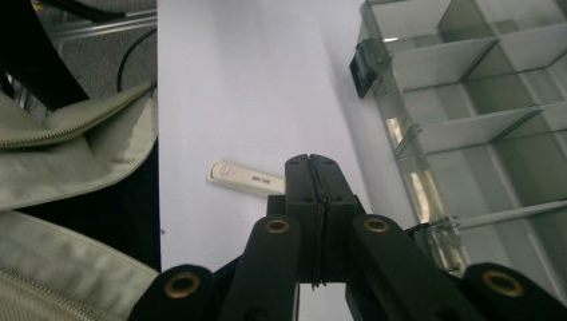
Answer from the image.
In this picture, how far from the camera is the point at x=448, y=125?
(A) 9 cm (B) 15 cm
Answer: B
Tell me how far into the scene the point at x=111, y=292 sits, measured from the camera.
(A) 30 cm (B) 20 cm
Answer: B
Looking at this photo, would you say the point at x=78, y=54 is nearer to the camera than the point at x=165, y=54?
(A) Yes (B) No
Answer: B
Would you say the point at x=102, y=236 lies more than 10 cm from where the camera is?
(A) Yes (B) No
Answer: A
What's the depth to the point at x=121, y=270?
(A) 45 cm (B) 212 cm (C) 98 cm (D) 21 cm
Answer: D
What depth does the camera see the point at x=543, y=36 at?
(A) 43 cm (B) 17 cm (C) 27 cm
Answer: B
Compute the norm of the vector from the point at x=121, y=270 to the point at x=165, y=54.
(A) 17 cm (B) 33 cm
Answer: A
Say how far the point at x=543, y=36 is from the point at x=78, y=54.
(A) 39 cm (B) 141 cm (C) 74 cm (D) 269 cm
Answer: B
